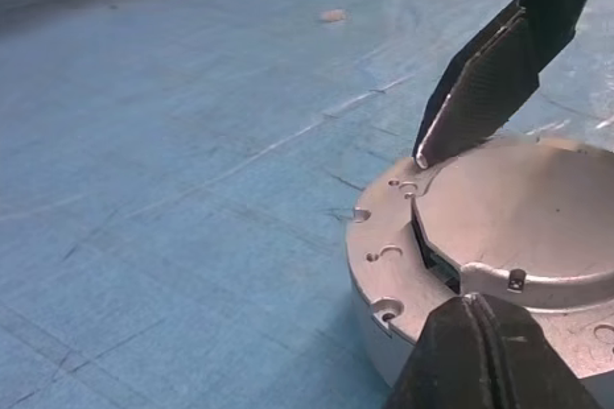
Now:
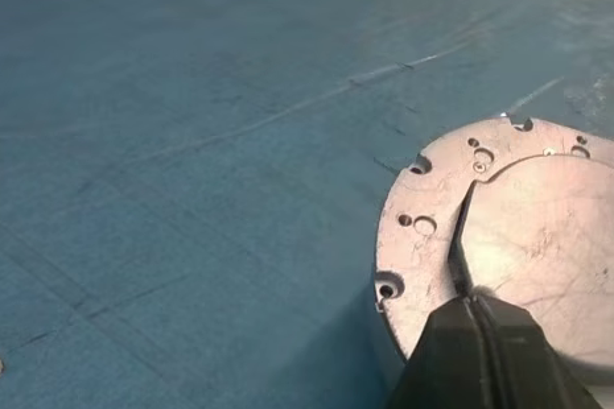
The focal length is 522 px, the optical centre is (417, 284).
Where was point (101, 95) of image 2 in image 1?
[89, 169]
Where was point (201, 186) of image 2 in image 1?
[179, 235]
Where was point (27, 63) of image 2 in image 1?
[25, 153]
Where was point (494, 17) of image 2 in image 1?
[465, 30]
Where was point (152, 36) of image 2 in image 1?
[137, 108]
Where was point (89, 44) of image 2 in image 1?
[80, 125]
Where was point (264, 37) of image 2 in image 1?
[241, 90]
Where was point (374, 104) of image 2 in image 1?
[346, 132]
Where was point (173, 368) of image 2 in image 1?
out of view
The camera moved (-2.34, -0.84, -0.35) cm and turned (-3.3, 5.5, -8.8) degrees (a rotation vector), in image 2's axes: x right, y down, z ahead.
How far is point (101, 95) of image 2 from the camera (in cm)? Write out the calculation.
Same point in image 1: (89, 169)
Lens distortion: too large to triangulate
Depth by eye: about 20.3 cm
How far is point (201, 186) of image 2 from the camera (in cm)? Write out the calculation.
Same point in image 1: (179, 235)
Lens distortion: small
With the camera's turn undone = (179, 235) rotated by (3.3, -5.5, 8.8) degrees = (127, 159)
Parallax in x = 127 - 201 = -74 px
Pixels from centre = 127 - 417 = -290 px
Depth = (focal length * move right - pixels from centre * move ahead) / parallax = (522 * (-2.34) - (-290) * (-0.35)) / (-74) = (-1221.48 - 101.5) / (-74) = -1322.98 / (-74) = 17.9 cm
